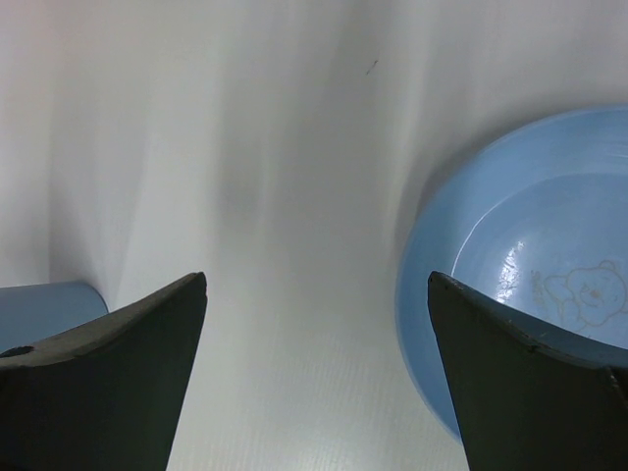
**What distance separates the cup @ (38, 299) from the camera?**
24.8 centimetres

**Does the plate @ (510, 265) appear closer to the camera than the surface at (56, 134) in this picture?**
yes

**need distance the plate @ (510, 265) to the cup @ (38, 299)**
29.4 centimetres

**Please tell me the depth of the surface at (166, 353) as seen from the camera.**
11.1 centimetres

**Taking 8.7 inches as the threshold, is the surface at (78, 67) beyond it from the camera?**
yes

